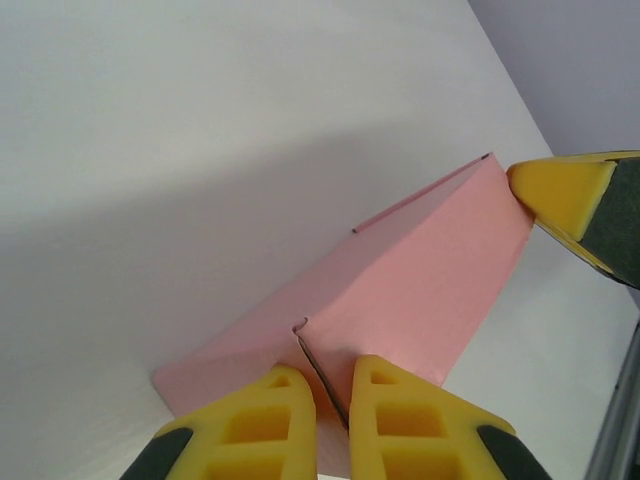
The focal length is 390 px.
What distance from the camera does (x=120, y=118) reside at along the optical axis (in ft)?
0.562

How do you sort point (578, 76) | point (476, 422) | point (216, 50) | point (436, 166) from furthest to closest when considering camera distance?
point (578, 76) → point (436, 166) → point (216, 50) → point (476, 422)

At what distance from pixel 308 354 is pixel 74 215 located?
0.115 m

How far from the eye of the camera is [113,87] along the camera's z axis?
17.4 cm

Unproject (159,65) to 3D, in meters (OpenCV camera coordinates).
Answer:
(-0.078, -0.087, 0.193)

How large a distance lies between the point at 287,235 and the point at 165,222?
0.063m

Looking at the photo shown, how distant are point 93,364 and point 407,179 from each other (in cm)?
23.4

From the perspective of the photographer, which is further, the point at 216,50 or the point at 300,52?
the point at 300,52

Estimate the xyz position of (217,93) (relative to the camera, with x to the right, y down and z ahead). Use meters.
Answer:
(-0.054, -0.079, 0.210)

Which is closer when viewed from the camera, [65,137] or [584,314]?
[65,137]

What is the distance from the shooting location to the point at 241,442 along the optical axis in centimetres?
6.7

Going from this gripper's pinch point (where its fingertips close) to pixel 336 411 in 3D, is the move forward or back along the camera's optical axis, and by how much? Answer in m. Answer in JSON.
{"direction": "back", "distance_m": 0.025}

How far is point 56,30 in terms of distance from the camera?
167 mm

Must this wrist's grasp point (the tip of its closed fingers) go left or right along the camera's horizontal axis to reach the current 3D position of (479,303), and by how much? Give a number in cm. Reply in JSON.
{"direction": "right", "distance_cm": 5.2}

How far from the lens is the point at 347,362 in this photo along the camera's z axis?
0.287 ft

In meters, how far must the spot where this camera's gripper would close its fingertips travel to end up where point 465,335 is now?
0.051

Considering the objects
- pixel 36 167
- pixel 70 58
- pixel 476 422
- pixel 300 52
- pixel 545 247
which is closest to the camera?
pixel 476 422

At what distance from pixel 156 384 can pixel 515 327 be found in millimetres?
285

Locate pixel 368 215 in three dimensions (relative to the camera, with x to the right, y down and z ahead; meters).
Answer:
(0.033, -0.016, 0.253)

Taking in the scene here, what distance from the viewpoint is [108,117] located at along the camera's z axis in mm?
168

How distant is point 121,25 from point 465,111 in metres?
0.333

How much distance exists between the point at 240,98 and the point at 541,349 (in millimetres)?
316

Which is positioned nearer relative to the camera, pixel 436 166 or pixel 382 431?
pixel 382 431

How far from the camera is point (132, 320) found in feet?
0.482

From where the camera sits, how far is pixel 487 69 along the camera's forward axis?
497 mm

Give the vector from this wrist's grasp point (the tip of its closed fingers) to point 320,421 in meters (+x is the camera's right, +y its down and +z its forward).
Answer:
(-0.001, -0.004, -0.028)

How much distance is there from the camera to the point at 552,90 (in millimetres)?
530
